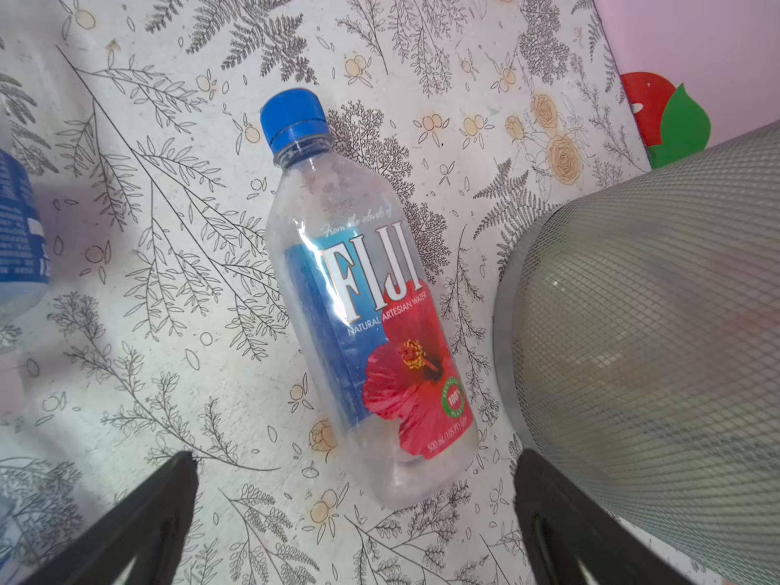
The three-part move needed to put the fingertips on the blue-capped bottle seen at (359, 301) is 0.1 centimeters right, 2.4 centimeters up and 5.3 centimeters forward.
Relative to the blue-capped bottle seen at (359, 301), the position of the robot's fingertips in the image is lower.
